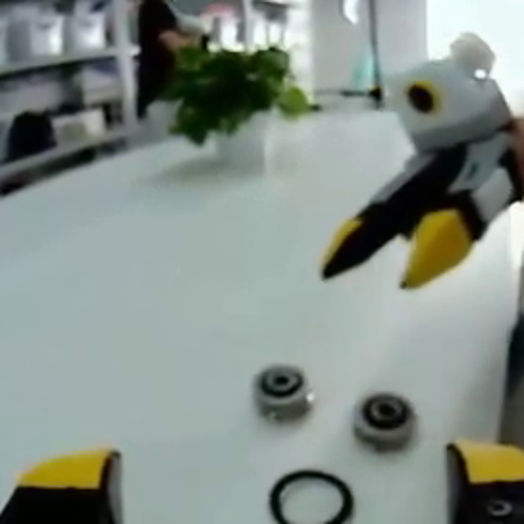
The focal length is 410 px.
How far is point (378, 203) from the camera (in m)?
0.285
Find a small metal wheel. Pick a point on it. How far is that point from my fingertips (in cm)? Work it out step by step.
Where the fingertips would meet: pixel (286, 453), depth ≈ 11.6 cm
Small metal wheel: pixel (282, 390), depth ≈ 27.2 cm
Ahead = object depth − fingertip depth = 27.2 − 11.6 = 15.6 cm
Right of the fingertips ≈ 0.1 cm
Down from the fingertips ≈ 3.0 cm
Distance = √(ahead² + right² + down²) = √(15.6² + 0.1² + 3.0²) = 15.9 cm
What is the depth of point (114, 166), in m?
1.123
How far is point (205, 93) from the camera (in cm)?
84.2
